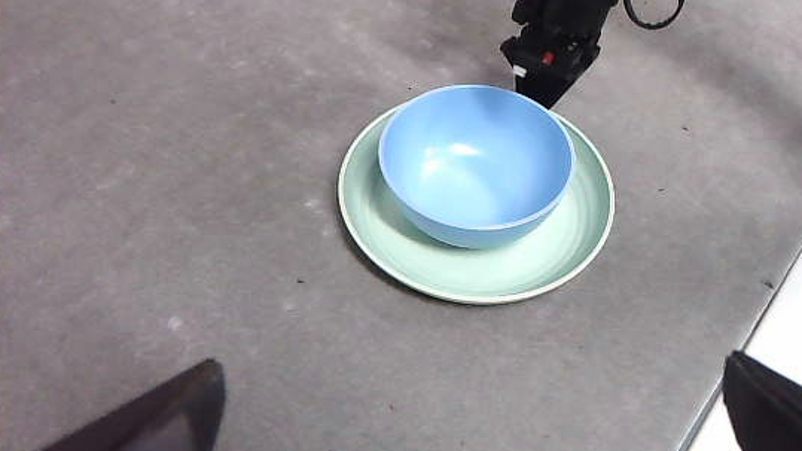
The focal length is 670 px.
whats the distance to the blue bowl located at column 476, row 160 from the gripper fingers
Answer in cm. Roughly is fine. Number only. 41
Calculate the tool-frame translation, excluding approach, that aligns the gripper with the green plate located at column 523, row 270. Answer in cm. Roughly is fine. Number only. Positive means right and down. 3, 13
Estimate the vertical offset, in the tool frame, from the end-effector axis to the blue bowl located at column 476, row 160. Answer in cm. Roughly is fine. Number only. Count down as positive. 8
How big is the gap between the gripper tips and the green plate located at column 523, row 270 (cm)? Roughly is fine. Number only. 35
